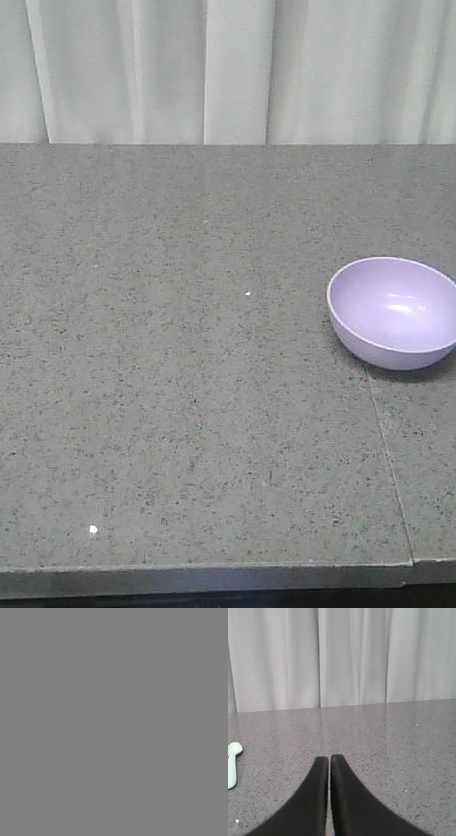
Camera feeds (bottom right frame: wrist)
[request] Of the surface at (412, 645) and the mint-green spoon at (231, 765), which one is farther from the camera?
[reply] the surface at (412, 645)
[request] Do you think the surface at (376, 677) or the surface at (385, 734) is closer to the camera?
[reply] the surface at (385, 734)
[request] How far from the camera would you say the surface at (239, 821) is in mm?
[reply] about 290 mm
